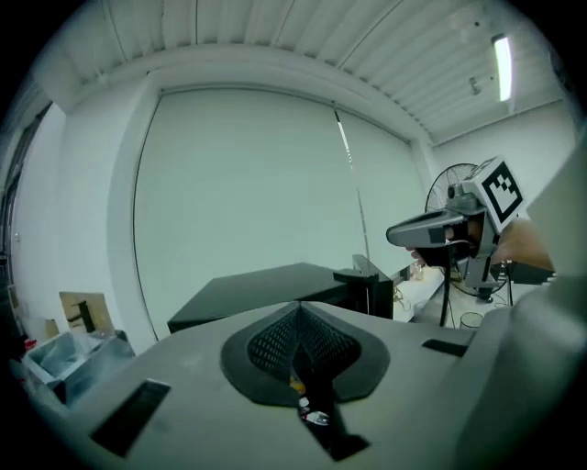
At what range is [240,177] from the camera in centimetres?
82.1

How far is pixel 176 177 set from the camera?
26.66 inches

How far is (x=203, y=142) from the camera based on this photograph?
2.415 ft

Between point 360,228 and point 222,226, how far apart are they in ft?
3.509

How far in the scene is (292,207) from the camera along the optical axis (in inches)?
36.49

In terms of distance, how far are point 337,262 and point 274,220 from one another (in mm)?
571

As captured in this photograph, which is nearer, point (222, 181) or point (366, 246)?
point (222, 181)

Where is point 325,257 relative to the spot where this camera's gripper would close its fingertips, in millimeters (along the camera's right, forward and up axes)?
(213, 881, -119)

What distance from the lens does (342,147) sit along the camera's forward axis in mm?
1134

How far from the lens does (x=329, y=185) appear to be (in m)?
1.044

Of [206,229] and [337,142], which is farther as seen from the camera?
[337,142]

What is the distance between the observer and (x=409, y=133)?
1.532 metres

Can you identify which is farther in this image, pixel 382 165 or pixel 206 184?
pixel 382 165

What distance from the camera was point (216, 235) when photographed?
758mm

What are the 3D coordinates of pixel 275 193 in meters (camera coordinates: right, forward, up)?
(-0.128, 0.893, 0.271)

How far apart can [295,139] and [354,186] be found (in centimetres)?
64.2

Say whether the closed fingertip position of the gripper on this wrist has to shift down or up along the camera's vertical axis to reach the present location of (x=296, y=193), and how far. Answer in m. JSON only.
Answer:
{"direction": "up", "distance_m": 0.338}

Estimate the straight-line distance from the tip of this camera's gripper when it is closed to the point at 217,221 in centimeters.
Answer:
81.5

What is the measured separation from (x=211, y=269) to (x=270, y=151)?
2.879ft

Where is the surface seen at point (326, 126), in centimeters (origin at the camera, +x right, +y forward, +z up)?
(30.1, 109.3, 101.4)

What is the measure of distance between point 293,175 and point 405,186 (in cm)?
158.8

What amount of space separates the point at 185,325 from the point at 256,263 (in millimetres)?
682

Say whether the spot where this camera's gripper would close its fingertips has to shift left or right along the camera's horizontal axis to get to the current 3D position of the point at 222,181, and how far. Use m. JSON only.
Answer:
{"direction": "left", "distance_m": 0.463}

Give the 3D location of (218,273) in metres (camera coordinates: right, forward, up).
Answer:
(-0.453, 0.747, -0.233)

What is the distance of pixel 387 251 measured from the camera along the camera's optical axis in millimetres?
1256
